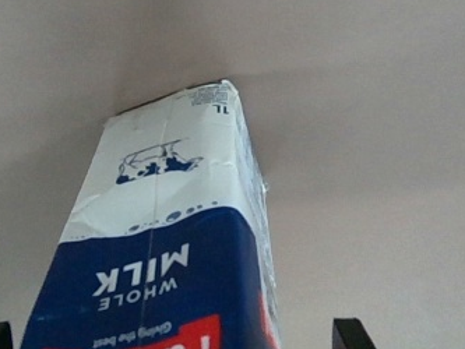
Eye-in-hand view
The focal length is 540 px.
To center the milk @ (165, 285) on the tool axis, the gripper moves 0.1 inches to the left and 0.7 inches up.
